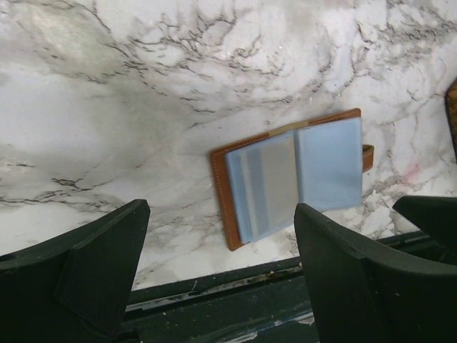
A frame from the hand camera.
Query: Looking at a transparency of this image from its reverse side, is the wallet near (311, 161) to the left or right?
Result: Left.
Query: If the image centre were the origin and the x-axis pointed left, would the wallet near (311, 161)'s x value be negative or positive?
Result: Negative.
